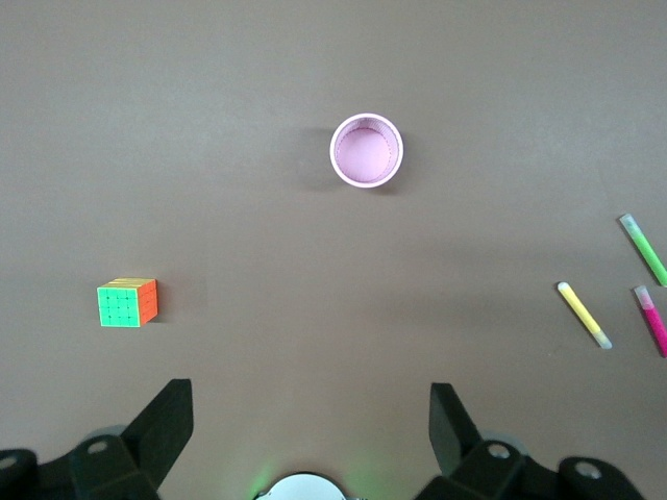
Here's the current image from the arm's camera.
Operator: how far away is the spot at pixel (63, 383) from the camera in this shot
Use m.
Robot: 0.674
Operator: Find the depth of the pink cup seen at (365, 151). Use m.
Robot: 0.584
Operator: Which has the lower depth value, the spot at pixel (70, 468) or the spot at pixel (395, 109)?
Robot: spot at pixel (70, 468)
